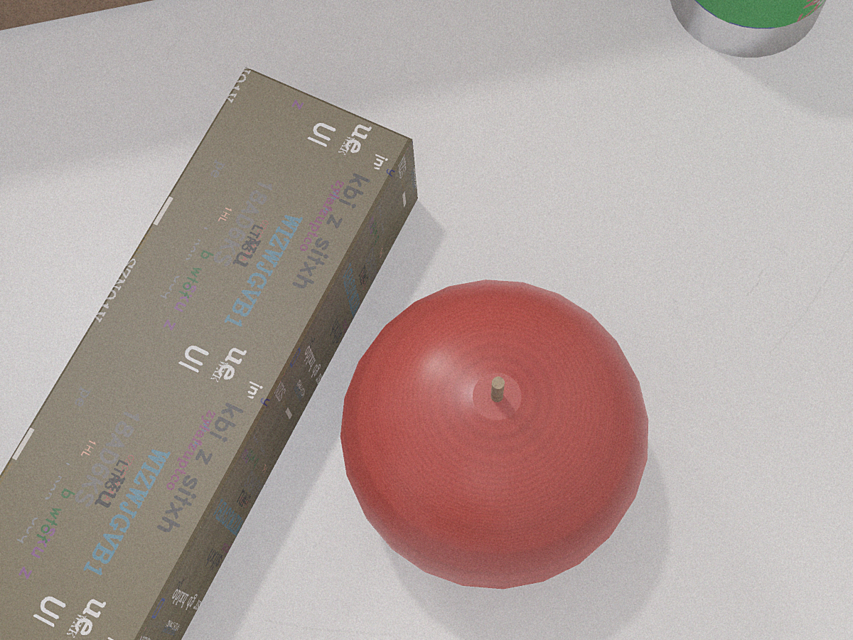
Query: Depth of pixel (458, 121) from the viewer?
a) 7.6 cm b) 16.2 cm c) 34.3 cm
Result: c
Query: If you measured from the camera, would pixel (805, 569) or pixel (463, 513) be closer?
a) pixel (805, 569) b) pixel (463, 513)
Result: b
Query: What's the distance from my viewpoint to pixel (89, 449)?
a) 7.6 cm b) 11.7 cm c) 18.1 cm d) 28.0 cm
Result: d
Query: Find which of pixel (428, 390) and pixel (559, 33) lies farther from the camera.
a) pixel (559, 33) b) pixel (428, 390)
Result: a
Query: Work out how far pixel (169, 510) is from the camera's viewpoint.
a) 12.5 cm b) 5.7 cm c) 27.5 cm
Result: c
